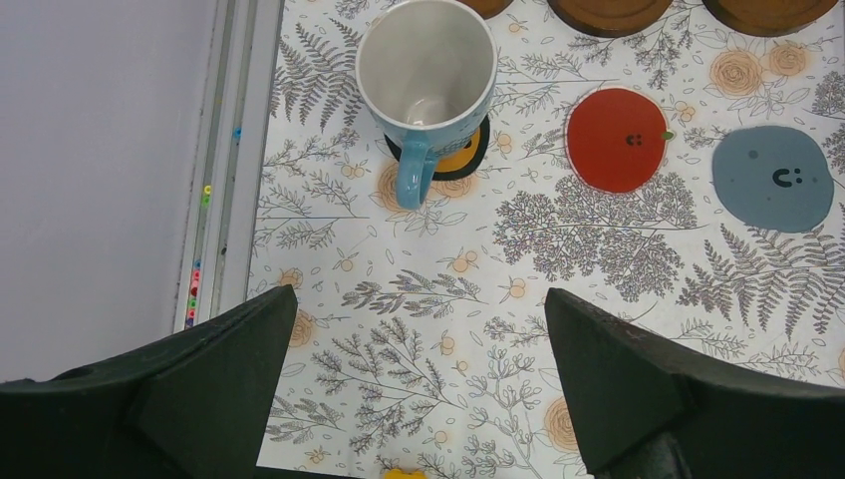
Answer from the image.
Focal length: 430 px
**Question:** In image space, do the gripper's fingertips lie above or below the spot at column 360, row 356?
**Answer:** Above.

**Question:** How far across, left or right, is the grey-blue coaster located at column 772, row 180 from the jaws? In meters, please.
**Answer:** Right by 0.27 m.

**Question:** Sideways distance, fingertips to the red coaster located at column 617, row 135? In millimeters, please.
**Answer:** Right by 155 mm.

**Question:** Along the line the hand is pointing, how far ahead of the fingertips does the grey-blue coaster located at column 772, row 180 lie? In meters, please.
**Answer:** 0.17 m.

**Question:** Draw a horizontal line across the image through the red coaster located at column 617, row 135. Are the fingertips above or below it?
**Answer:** Below.

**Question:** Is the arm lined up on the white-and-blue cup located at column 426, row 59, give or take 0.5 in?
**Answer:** Nope.

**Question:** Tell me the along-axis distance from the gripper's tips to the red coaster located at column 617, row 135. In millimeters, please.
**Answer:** 202 mm.

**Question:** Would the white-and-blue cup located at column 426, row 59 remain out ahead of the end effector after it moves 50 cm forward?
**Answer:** Nope.

